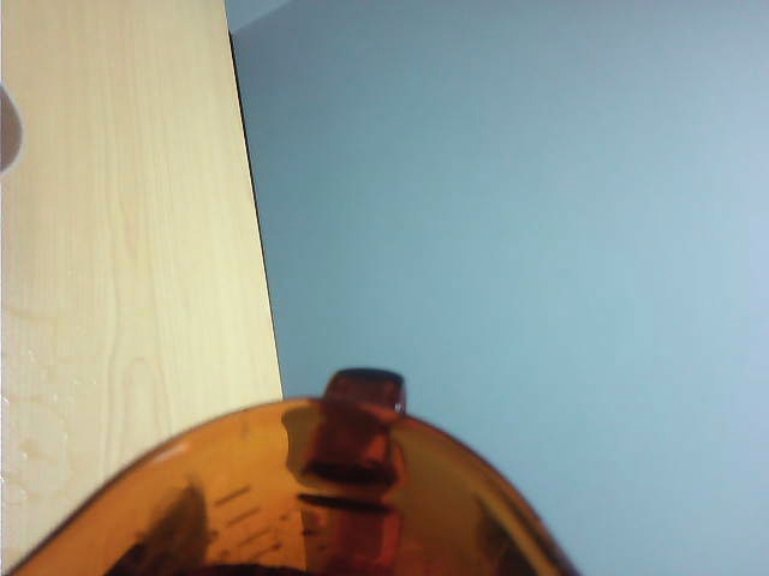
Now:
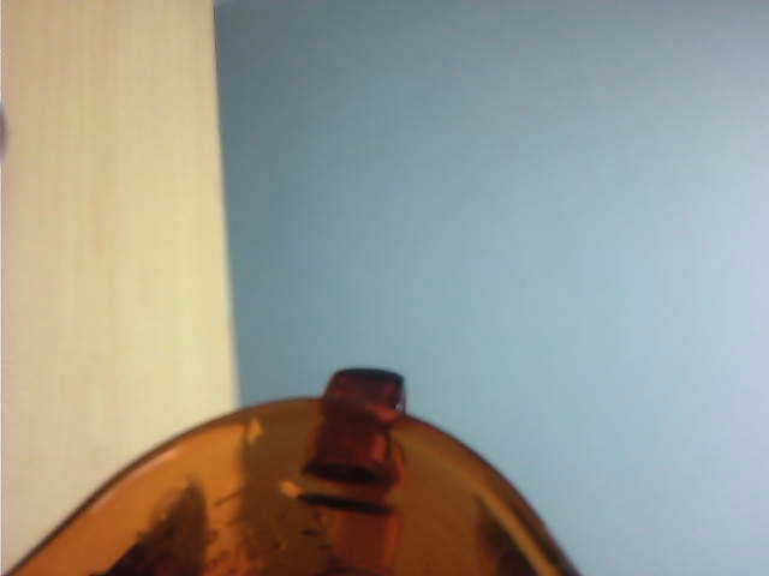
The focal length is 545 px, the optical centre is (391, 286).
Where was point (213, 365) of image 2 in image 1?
[255, 365]
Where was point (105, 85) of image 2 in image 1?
[126, 95]
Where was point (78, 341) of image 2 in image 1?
[118, 344]
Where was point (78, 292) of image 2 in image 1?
[115, 296]
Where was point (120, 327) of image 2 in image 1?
[159, 329]
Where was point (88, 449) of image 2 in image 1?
[135, 450]
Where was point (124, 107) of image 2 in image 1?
[146, 116]
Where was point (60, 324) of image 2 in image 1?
[99, 328]
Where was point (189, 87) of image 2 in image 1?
[209, 94]
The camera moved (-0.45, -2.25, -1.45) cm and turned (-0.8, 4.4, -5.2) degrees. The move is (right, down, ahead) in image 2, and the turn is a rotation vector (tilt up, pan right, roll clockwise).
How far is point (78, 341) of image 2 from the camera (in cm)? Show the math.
Match in image 1: (118, 344)
Lens distortion: small
Without the rotation = (118, 344) rotated by (0.8, -4.4, 5.2) degrees = (60, 311)
Shift in y = 311 − 341 = -30 px
Pixels from centre = 311 − 286 = 25 px
Depth = (focal length × move down − pixels from centre × move ahead) / shift = (545 × (-2.25) − 25 × (-1.45)) / (-30) = (-1226.25 − (-36.25)) / (-30) = -1190 / (-30) = 39.7 cm
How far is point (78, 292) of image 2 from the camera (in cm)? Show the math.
Match in image 1: (115, 296)
Lens distortion: small
Without the rotation = (115, 296) rotated by (0.8, -4.4, 5.2) degrees = (61, 261)
Shift in y = 261 − 292 = -31 px
Pixels from centre = 261 − 286 = -25 px
Depth = (focal length × move down − pixels from centre × move ahead) / shift = (545 × (-2.25) − (-25) × (-1.45)) / (-31) = (-1226.25 − 36.25) / (-31) = -1262.5 / (-31) = 40.7 cm
